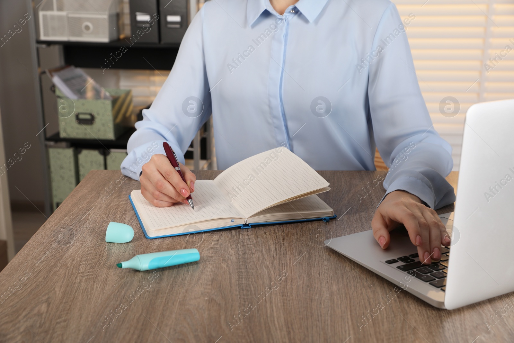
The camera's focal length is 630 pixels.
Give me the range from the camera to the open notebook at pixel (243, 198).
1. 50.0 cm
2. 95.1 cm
2.

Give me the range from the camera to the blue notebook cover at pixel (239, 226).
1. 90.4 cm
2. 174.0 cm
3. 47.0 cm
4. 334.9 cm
1.

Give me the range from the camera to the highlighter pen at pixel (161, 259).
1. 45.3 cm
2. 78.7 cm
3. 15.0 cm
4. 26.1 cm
2.

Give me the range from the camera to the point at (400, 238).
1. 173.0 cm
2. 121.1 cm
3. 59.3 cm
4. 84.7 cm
4.

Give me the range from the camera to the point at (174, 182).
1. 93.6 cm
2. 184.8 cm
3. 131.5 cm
1.

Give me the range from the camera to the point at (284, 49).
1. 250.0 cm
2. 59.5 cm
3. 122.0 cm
3.

